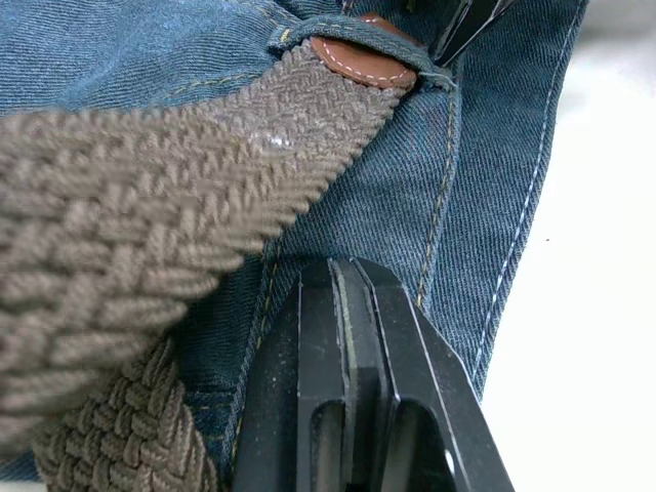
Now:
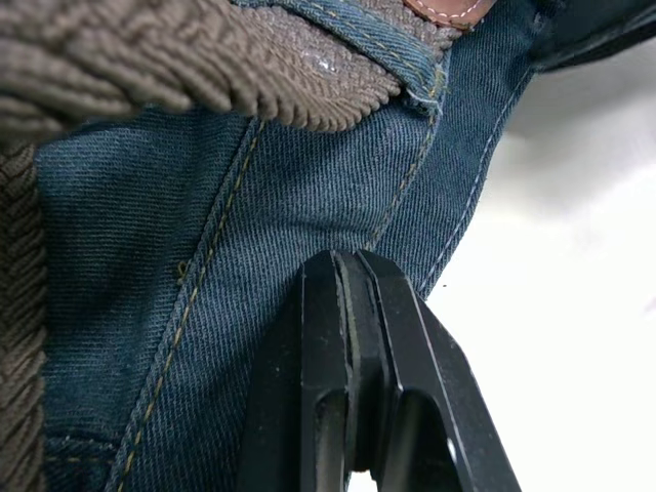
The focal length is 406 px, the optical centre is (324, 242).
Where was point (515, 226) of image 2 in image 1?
[602, 178]
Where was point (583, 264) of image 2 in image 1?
out of view
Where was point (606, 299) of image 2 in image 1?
out of view
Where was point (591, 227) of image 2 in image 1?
out of view
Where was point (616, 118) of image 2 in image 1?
out of view
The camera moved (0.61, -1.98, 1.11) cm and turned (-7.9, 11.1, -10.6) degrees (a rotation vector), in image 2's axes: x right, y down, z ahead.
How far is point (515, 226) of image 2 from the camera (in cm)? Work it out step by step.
Same point in image 1: (602, 178)
Lens distortion: small
Corrected for the turn = (602, 178) rotated by (7.9, -11.1, 10.6) degrees = (515, 171)
Shift in y = 171 - 226 = -55 px
Pixels from centre = 171 - 242 = -71 px
Depth = (focal length * move down - pixels from centre * move ahead) / shift = (406 * (-1.98) - (-71) * 1.11) / (-55) = (-803.88 - (-78.81)) / (-55) = -725.07 / (-55) = 13.2 cm
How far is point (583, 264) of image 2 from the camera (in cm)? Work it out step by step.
Same point in image 1: out of view, so can't triangulate
Depth ≈ 14.2 cm
